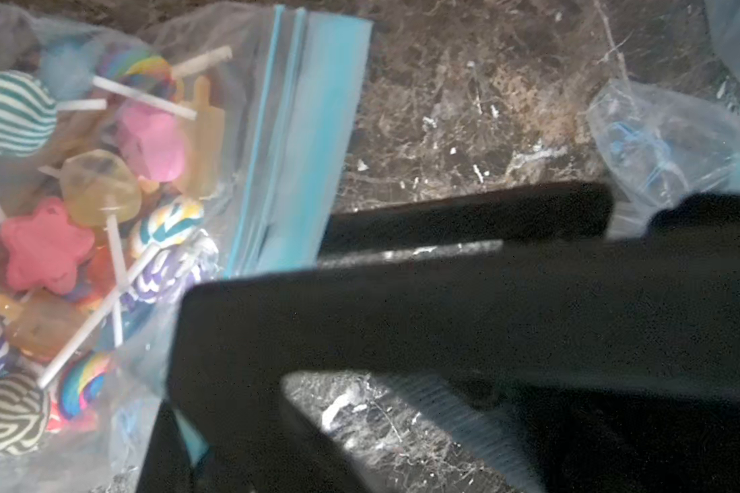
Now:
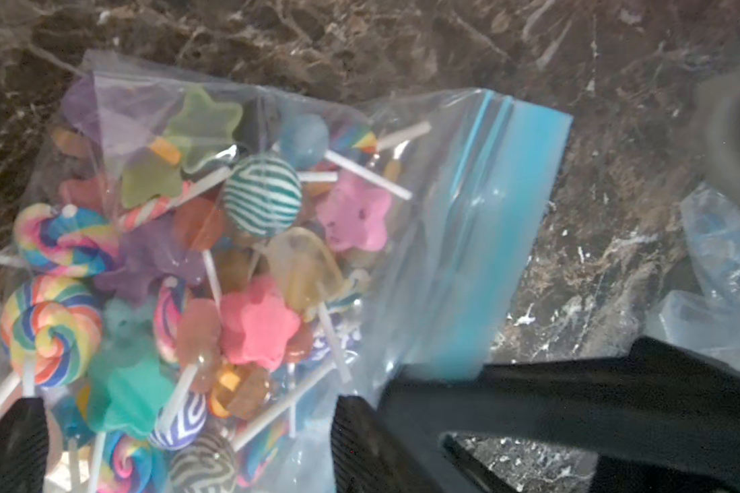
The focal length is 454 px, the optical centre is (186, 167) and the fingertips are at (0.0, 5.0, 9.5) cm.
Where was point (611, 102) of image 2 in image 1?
[478, 8]
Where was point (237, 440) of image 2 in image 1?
[44, 375]
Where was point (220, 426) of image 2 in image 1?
[28, 363]
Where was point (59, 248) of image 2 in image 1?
out of view
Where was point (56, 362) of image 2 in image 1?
out of view
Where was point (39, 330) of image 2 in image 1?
out of view
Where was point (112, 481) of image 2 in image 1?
out of view
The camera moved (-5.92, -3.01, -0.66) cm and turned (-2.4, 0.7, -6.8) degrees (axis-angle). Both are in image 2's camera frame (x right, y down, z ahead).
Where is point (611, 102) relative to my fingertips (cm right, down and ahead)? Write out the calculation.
Same point in image 1: (478, 8)
Lens distortion: small
With the camera's turn undone = (478, 8) rotated by (2.4, -0.7, 6.8) degrees = (492, 24)
Shift in x = 492 − 611 = -119 px
Pixels from centre = 492 − 186 = 306 px
Depth = (focal length × move right − pixels from centre × move ahead) ÷ shift = (454 × (-5.92) − 306 × (-0.66)) ÷ (-119) = (-2687.68 − (-201.96)) ÷ (-119) = -2485.72 ÷ (-119) = 20.9 cm
Right of the camera ≈ 19.7 cm
Down from the camera ≈ -2.8 cm
Offset = (right, down, depth) − fingertips = (19.7, -2.8, 20.9) − (0.0, 5.0, 9.5) = (19.7, -7.8, 11.4) cm
Is that point where the fingertips would close? no
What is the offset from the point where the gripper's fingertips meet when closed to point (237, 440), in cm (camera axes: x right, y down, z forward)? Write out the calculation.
Same point in image 1: (44, 375)
Lens distortion: small
With the camera's turn undone = (44, 375) rotated by (2.4, -0.7, 6.8) degrees = (18, 335)
Shift in x = 18 − 237 = -219 px
Pixels from centre = 18 − 186 = -168 px
Depth = (focal length × move right − pixels from centre × move ahead) ÷ shift = (454 × (-5.92) − (-168) × (-0.66)) ÷ (-219) = (-2687.68 − 110.88) ÷ (-219) = -2798.56 ÷ (-219) = 12.8 cm
Right of the camera ≈ 1.4 cm
Down from the camera ≈ 7.2 cm
Offset = (right, down, depth) − fingertips = (1.4, 7.2, 12.8) − (0.0, 5.0, 9.5) = (1.4, 2.2, 3.3) cm
Is that point where the fingertips would close? no
